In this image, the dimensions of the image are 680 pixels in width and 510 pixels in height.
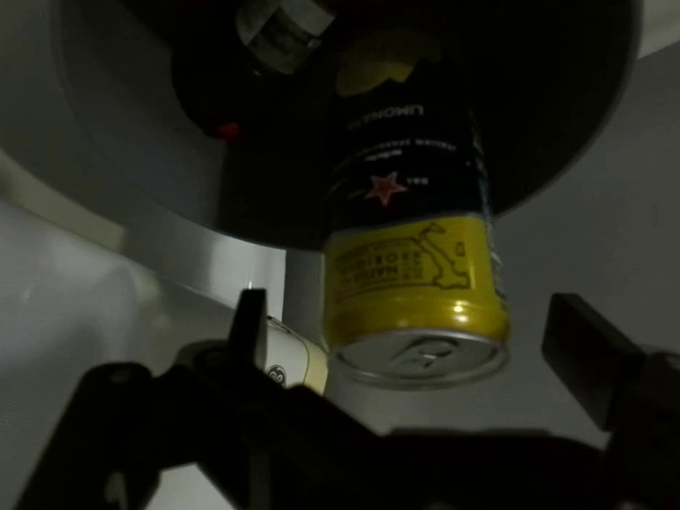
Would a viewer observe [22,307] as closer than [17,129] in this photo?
Yes

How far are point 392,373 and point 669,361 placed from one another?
0.245 feet

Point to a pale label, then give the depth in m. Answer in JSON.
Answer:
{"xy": [283, 30], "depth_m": 0.190}

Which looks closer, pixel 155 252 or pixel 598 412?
pixel 598 412

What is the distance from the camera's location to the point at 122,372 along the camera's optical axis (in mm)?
105

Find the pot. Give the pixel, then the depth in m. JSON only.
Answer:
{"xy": [149, 140], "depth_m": 0.200}

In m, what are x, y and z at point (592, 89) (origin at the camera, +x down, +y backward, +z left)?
(-0.050, -0.166, -0.075)

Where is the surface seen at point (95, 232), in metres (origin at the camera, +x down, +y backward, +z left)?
(-0.012, -0.272, 0.128)

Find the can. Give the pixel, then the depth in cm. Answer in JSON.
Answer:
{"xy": [415, 274], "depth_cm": 14.9}

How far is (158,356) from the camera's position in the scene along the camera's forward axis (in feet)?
0.76

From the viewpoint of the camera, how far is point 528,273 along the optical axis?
0.31 meters

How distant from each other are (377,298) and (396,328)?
0.01 metres

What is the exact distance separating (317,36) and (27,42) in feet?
0.52

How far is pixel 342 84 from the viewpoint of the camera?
0.667 ft

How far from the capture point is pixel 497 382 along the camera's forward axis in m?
0.31

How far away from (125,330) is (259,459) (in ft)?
0.48

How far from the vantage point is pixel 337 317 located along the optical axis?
15.6cm

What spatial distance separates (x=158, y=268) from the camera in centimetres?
29.9

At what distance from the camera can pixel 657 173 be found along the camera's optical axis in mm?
281

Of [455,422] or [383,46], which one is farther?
[455,422]
